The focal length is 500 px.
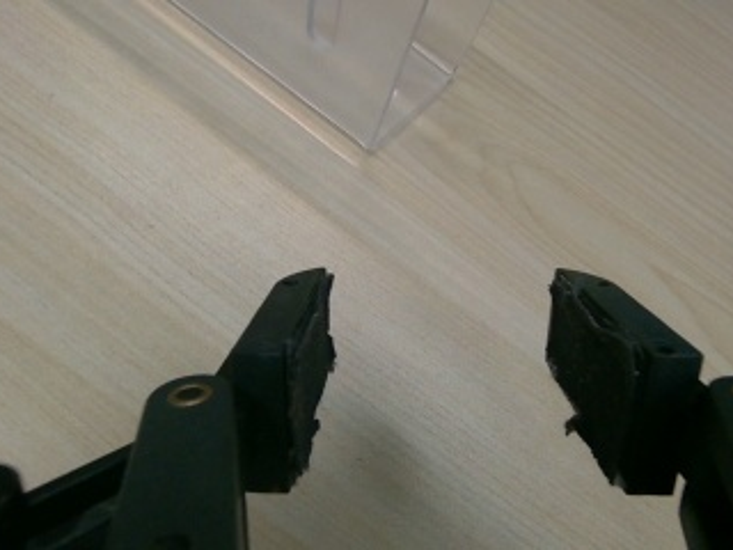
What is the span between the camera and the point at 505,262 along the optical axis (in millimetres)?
176

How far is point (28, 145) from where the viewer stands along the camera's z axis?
15.0cm

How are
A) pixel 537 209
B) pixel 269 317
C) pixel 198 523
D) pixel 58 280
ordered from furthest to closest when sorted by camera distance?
pixel 537 209
pixel 58 280
pixel 269 317
pixel 198 523

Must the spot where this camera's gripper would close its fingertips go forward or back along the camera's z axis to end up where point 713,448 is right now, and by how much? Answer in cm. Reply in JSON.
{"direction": "back", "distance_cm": 5.1}

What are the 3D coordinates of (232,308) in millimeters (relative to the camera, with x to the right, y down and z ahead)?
(-38, 9, 144)

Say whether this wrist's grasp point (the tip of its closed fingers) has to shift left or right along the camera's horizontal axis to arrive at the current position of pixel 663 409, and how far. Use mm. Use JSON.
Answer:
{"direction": "right", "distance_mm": 27}

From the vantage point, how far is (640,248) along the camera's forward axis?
0.648 ft

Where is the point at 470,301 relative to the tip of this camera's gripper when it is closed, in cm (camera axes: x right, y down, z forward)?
(2.0, 0.2, 5.4)

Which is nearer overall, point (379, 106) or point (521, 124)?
point (379, 106)

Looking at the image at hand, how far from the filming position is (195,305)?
14.1 centimetres

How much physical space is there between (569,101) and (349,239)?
0.139 metres

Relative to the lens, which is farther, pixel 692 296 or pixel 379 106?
pixel 692 296

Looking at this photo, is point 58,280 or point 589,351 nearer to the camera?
point 589,351

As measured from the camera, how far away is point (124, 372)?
0.129m

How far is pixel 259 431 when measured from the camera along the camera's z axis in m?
0.072

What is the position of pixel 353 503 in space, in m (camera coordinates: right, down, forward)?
(-0.003, 0.059, 0.129)

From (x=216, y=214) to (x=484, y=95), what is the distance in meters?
0.129

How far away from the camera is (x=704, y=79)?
0.275 meters

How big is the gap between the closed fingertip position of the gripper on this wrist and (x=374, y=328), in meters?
0.044

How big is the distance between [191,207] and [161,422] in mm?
104

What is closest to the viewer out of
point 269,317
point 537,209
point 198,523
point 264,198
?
point 198,523

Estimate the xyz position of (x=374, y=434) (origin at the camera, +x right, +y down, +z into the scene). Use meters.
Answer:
(0.002, 0.044, 0.138)

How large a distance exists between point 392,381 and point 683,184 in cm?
17.8

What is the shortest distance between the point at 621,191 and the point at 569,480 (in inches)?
5.03

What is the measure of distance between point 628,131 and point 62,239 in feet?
0.772

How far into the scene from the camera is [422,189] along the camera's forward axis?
0.181 metres

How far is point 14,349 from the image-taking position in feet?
0.412
